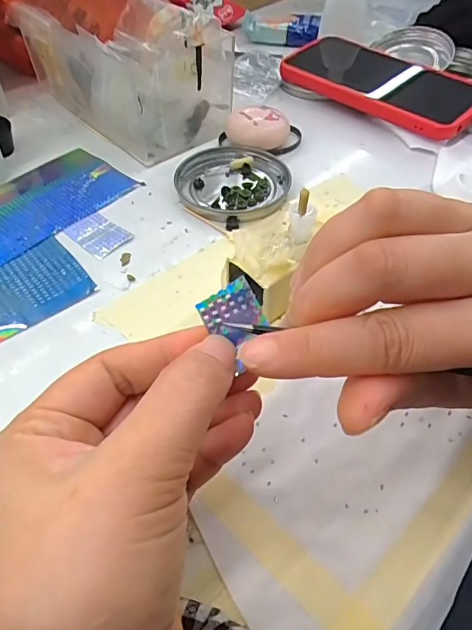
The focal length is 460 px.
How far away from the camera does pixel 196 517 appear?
0.599 feet

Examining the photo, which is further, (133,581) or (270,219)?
(270,219)

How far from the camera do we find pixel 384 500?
0.19 metres

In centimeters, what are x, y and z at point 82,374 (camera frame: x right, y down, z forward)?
(-5.1, 2.0, 15.4)

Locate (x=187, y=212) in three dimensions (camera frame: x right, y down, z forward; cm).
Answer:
(-3.2, -6.8, 30.8)

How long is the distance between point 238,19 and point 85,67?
262 mm

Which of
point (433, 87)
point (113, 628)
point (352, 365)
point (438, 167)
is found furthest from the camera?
point (433, 87)

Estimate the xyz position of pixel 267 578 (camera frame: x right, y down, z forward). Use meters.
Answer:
(0.012, 0.096, 0.168)

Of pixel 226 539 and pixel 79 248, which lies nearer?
pixel 226 539

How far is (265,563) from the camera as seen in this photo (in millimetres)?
171

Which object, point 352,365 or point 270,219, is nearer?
point 352,365

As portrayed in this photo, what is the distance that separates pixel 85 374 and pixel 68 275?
0.13 metres

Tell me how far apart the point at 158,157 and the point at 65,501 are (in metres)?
0.29

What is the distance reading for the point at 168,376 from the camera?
0.432 feet

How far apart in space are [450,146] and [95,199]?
268 mm

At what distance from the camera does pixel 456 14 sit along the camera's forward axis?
45.2 centimetres

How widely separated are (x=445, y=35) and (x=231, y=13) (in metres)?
0.23

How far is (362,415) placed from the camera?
131mm

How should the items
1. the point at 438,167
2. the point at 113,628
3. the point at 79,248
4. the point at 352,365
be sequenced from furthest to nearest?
1. the point at 438,167
2. the point at 79,248
3. the point at 352,365
4. the point at 113,628

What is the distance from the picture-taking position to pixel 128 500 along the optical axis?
0.11m

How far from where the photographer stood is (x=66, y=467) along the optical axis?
0.13 m

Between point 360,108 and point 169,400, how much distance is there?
1.124 ft

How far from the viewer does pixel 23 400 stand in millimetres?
219
